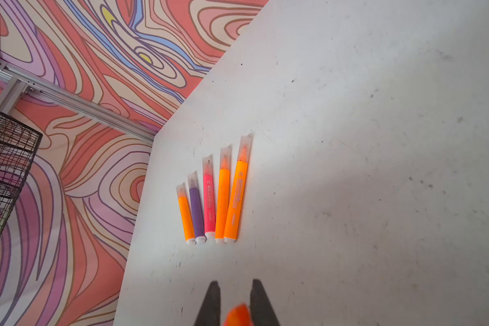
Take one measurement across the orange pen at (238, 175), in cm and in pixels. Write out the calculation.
Physical size ≈ 13.6 cm
Edges: (229, 242), (245, 135)
Size in the image = √((245 - 229)² + (242 - 135)²) = 108 px
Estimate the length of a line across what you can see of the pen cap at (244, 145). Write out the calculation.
Physical size ≈ 3.6 cm
Edges: (242, 161), (247, 135)
Size in the image = √((247 - 242)² + (161 - 135)²) = 26 px
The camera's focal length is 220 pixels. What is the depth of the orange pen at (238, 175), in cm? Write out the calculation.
Depth = focal length × physical size / size in the image = 220 × 13.6 / 108 = 27.7 cm
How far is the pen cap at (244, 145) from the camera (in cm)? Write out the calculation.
Depth = focal length × physical size / size in the image = 220 × 3.6 / 26 = 30.5 cm
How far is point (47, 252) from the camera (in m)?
0.530
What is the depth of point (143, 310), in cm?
40.4
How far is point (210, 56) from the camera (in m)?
0.536
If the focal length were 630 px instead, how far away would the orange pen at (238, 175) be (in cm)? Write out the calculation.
Depth = focal length × physical size / size in the image = 630 × 13.6 / 108 = 79.3 cm
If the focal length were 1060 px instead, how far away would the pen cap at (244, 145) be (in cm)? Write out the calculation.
Depth = focal length × physical size / size in the image = 1060 × 3.6 / 26 = 146.8 cm
